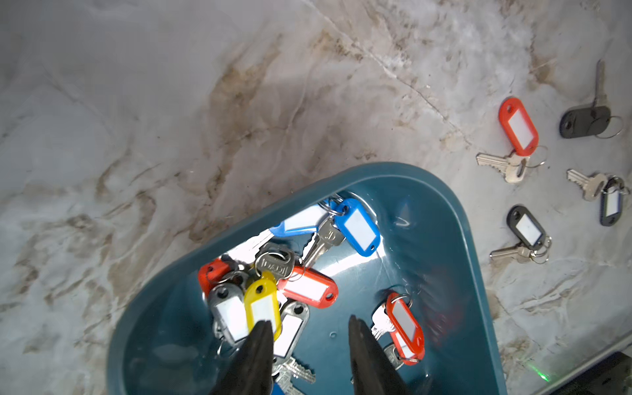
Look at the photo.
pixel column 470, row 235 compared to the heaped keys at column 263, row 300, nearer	pixel column 470, row 235
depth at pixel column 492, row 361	130mm
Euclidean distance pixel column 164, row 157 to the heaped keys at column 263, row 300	100mm
